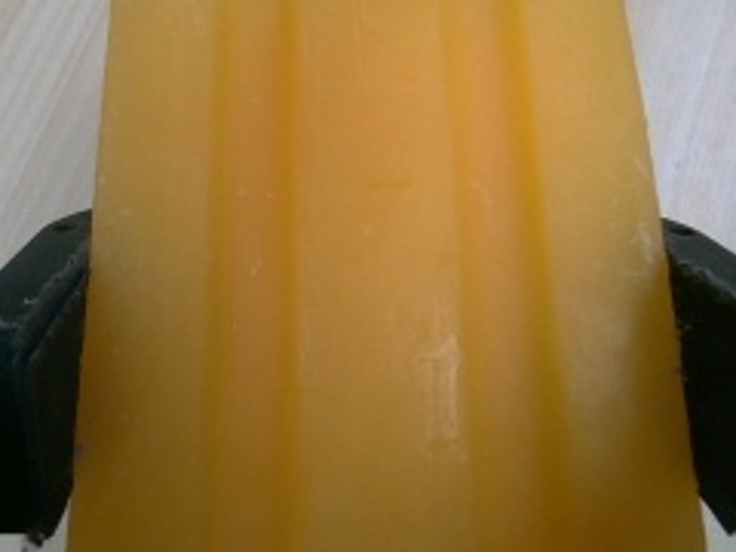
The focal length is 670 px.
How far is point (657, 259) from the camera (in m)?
0.077
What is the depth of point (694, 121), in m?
0.194
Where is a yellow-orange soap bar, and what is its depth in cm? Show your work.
Location: (381, 387)
Edges: (93, 257), (660, 257)
Size in pixels = 660 − 93 = 567 px
Real size ≈ 6.7 cm
Depth = focal length × real size ÷ size in pixels = 670 × 6.7 ÷ 567 = 7.9 cm
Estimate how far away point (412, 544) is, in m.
0.070
